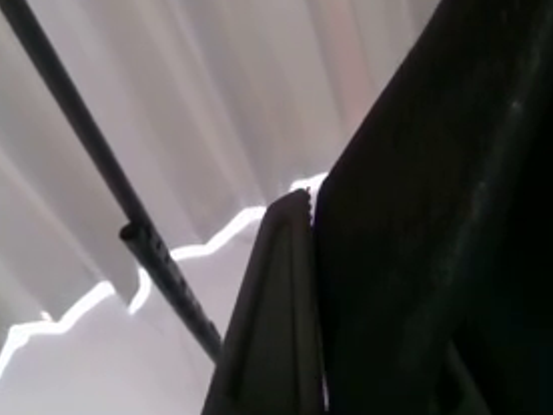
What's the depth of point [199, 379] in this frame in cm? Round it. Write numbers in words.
One hundred thirty-six centimetres
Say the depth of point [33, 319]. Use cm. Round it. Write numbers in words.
One hundred fifty-three centimetres
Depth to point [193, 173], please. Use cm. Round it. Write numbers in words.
One hundred forty-six centimetres
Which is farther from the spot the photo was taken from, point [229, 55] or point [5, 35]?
Point [229, 55]
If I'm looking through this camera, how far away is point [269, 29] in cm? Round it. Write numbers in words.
One hundred thirty-two centimetres
